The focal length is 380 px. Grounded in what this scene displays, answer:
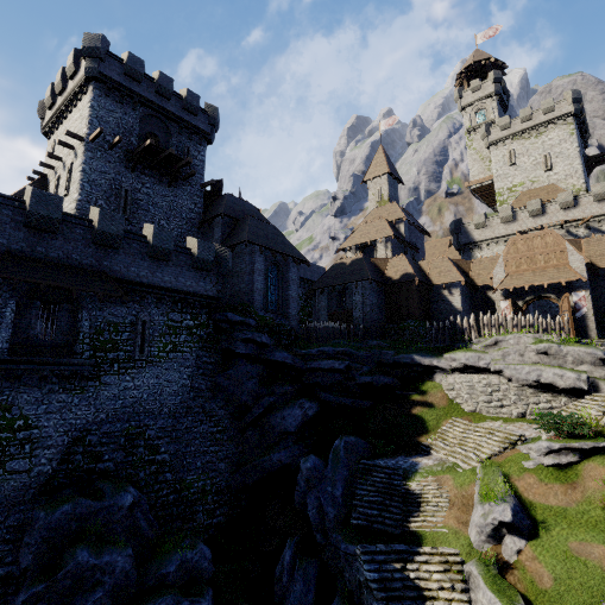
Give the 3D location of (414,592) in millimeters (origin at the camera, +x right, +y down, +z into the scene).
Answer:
(4094, 10708, 14551)

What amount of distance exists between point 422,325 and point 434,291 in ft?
15.8

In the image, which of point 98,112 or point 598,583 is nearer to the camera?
point 598,583

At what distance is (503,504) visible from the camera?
50.6ft

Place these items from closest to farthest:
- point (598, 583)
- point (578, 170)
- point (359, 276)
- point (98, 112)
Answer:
point (598, 583)
point (98, 112)
point (359, 276)
point (578, 170)

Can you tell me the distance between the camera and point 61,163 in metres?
28.1

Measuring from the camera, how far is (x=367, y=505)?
18.7 m

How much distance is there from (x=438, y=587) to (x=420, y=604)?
0.93m

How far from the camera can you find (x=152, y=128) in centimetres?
2952

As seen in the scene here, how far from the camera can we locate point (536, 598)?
530 inches

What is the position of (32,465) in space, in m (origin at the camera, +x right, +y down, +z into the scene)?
(-11.89, 7.15, 16.45)

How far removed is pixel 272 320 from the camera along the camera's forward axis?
28.2 m

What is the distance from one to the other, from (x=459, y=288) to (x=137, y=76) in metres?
32.1

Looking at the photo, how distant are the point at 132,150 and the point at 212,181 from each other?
6.48 meters

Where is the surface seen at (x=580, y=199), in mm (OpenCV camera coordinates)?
(30537, -11448, 42899)

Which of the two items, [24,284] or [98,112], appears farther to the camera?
[98,112]

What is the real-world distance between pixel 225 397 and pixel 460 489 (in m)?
13.9

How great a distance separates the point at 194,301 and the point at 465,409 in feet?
61.7

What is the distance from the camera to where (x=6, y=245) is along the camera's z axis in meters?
16.2

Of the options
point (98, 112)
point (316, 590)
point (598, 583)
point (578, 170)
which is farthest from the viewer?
point (578, 170)

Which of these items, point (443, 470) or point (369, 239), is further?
point (369, 239)

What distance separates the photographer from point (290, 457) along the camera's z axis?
23.4m

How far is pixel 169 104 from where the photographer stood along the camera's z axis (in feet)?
99.2
